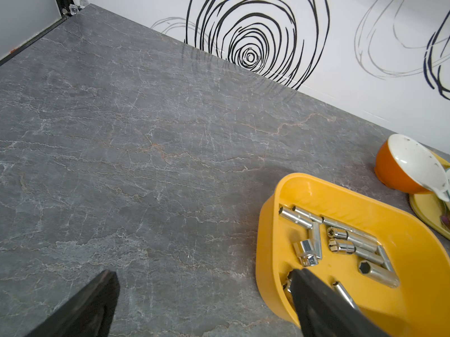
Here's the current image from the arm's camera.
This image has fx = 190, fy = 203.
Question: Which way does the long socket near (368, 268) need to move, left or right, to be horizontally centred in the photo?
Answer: left

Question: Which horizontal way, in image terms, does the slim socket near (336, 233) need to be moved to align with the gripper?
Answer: left

